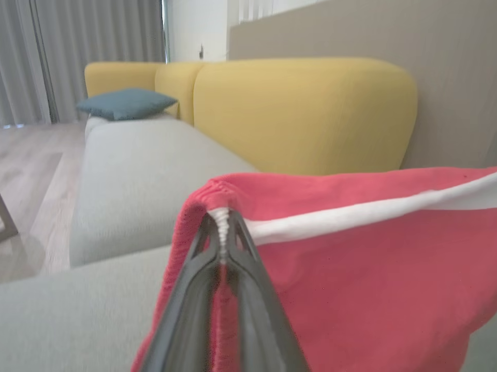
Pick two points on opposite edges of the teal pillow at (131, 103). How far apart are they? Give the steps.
True span ≈ 64.5 cm
Edges: (77, 107), (177, 101)
Apparent span = √((177 - 77)² + (107 - 101)²) = 100 px
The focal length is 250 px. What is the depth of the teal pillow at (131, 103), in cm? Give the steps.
Distance = focal length · true span / apparent span = 250 · 64.5 / 100 = 161.2 cm
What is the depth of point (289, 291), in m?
0.138
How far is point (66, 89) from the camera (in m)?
3.054
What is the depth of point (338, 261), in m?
0.147
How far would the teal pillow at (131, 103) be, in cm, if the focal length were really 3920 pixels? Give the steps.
Distance = focal length · true span / apparent span = 3920 · 64.5 / 100 = 2528.4 cm
